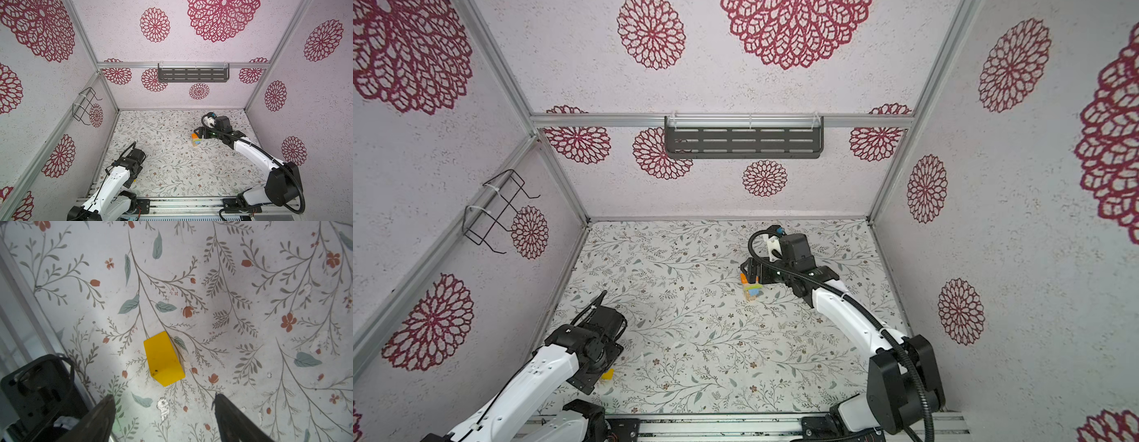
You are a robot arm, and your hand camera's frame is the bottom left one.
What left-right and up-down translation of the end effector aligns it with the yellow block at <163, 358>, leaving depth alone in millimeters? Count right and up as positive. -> -2, +7
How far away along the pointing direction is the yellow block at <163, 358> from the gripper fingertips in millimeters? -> 38
